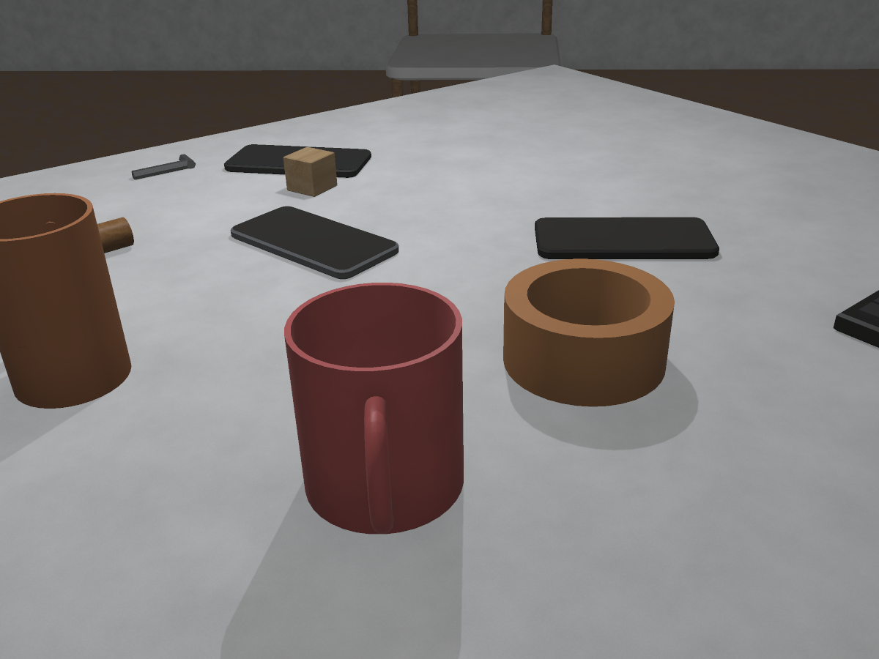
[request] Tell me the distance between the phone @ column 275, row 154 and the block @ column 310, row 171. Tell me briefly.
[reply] Around 12.0 cm.
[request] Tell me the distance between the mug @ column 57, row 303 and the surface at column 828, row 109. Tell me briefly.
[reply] Around 340.5 cm.
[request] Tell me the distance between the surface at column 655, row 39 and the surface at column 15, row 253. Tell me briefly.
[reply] Around 380.2 cm.
